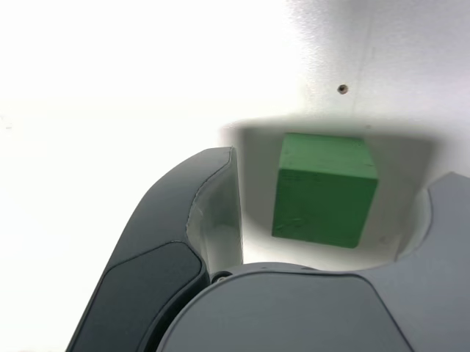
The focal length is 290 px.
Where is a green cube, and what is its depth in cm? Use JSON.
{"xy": [327, 180], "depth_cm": 11.3}
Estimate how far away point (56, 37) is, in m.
0.14
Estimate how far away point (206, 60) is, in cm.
13.4
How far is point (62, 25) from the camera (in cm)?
14.1
